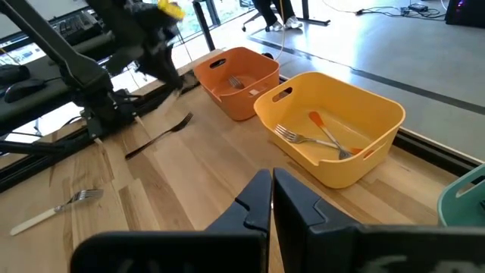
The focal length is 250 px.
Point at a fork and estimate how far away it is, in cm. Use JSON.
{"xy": [86, 194], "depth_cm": 46.6}
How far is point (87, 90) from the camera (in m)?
0.539
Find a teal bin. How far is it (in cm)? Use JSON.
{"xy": [460, 208], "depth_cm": 25.9}
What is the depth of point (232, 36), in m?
3.389
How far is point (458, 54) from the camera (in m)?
1.905
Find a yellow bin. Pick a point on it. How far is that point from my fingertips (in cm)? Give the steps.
Where the fingertips would meet: at (271, 178), depth ≈ 10.9 cm
Yellow bin: at (362, 117), depth ≈ 39.0 cm
Ahead = object depth − fingertip depth = 39.0 − 10.9 = 28.1 cm
Right of the fingertips ≈ 17.3 cm
Down from the fingertips ≈ -4.9 cm
Total distance = √(ahead² + right² + down²) = √(28.1² + 17.3² + (-4.9)²) = 33.4 cm
